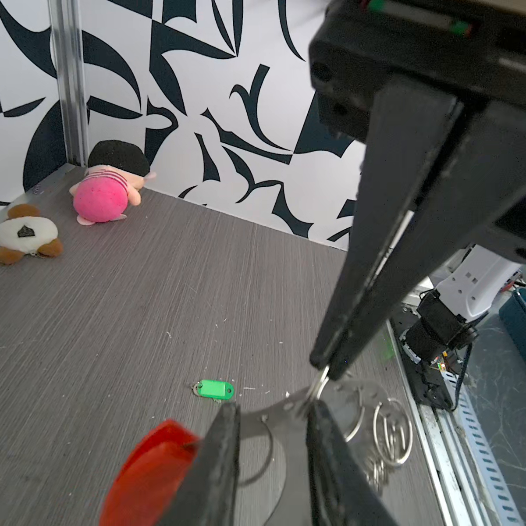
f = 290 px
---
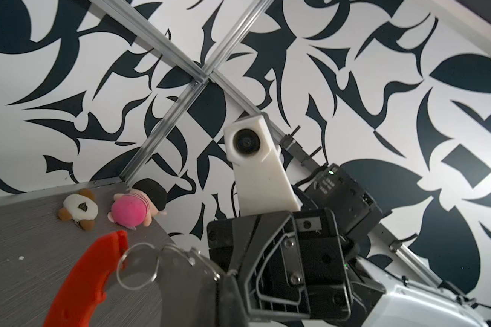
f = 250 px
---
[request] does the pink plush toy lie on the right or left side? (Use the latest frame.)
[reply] left
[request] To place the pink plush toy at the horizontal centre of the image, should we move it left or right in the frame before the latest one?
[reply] right
